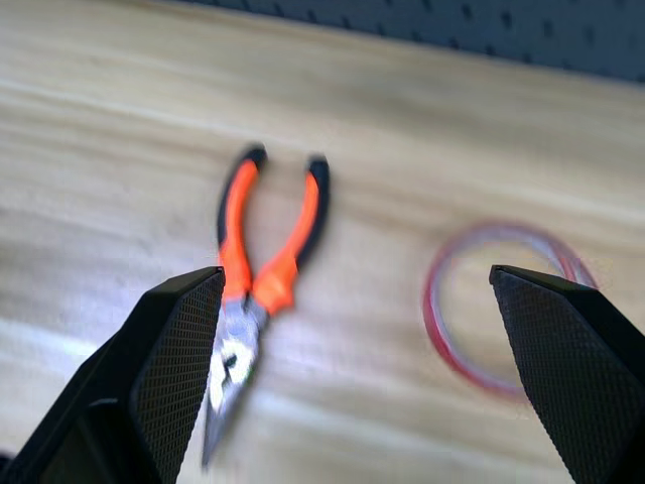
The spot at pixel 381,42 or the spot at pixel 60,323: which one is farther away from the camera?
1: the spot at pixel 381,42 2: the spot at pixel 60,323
1: the spot at pixel 381,42
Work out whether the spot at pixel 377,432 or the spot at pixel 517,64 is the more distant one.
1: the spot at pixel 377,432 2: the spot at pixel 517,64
2: the spot at pixel 517,64
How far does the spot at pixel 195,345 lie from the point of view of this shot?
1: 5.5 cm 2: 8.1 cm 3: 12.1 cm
2: 8.1 cm
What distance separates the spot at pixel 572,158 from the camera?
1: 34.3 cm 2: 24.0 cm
2: 24.0 cm
